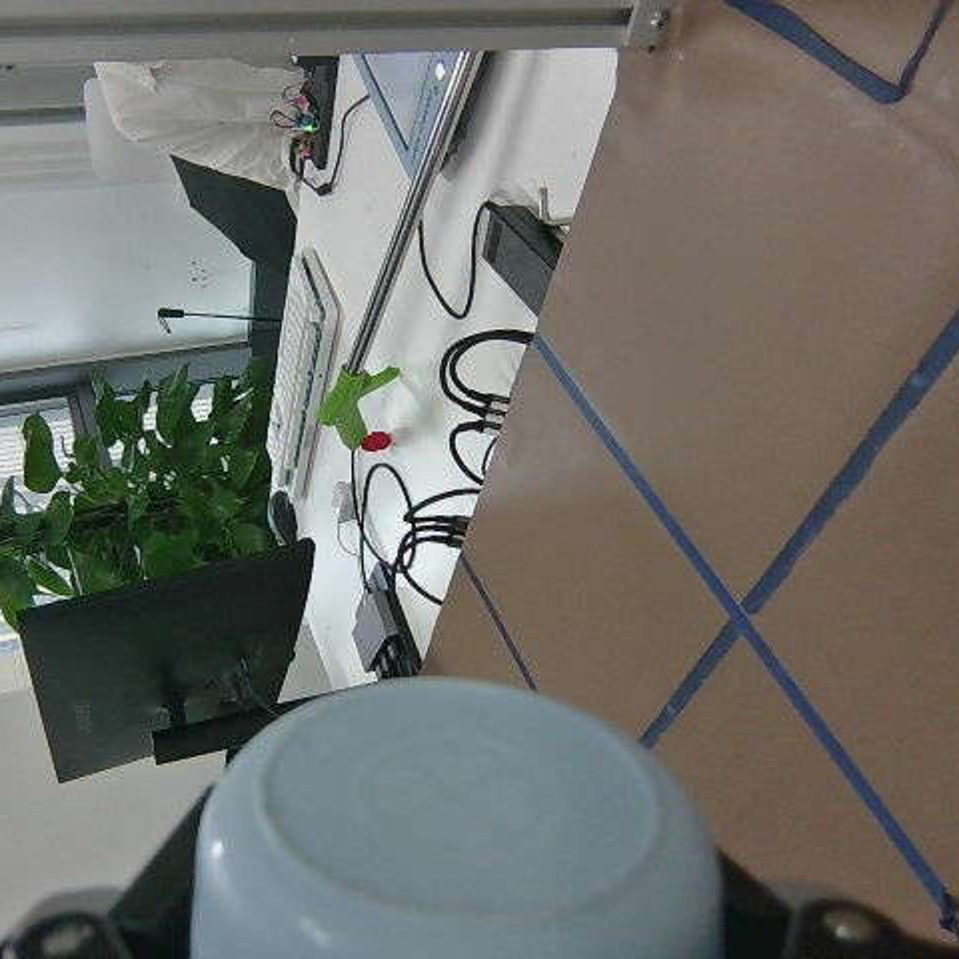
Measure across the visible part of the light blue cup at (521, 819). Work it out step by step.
True size ~ 6.1 cm
Edge pixels: (202, 819), (700, 819)
Size in pixels = 700 - 202 = 498 px
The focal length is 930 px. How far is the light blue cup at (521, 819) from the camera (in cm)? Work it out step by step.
Depth = focal length * true size / size in pixels = 930 * 6.1 / 498 = 11.4 cm
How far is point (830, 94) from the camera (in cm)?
38.3
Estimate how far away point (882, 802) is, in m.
0.424
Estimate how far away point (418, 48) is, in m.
0.417
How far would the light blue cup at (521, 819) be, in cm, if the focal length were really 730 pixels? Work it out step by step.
Depth = focal length * true size / size in pixels = 730 * 6.1 / 498 = 8.9 cm
